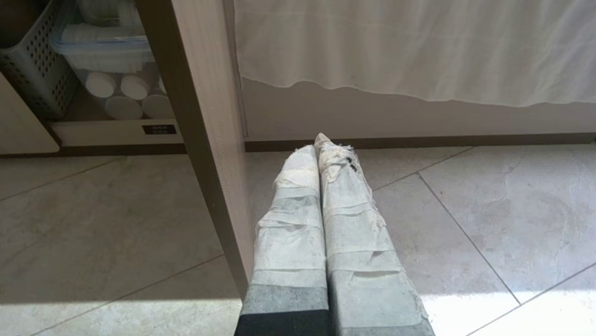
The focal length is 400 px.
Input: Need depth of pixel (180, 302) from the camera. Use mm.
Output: 756 mm
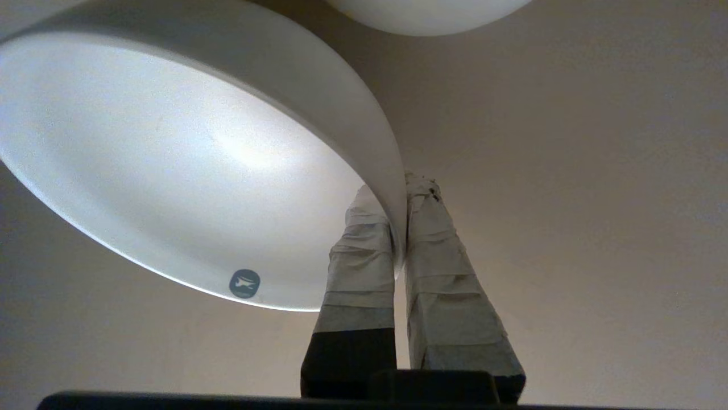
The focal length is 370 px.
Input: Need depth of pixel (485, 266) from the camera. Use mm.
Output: 331 mm
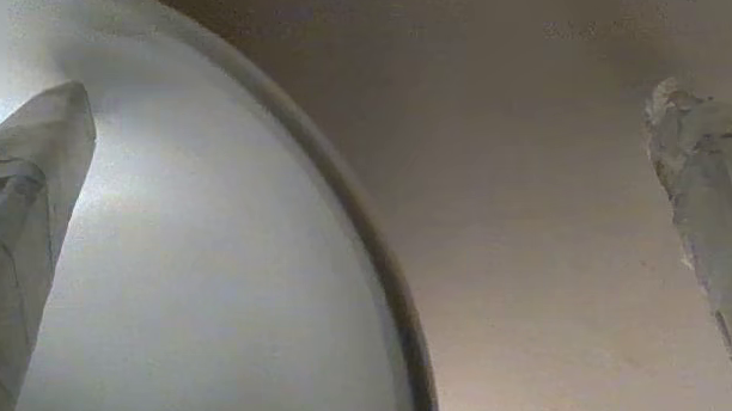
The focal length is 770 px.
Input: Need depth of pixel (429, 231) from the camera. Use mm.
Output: 151 mm
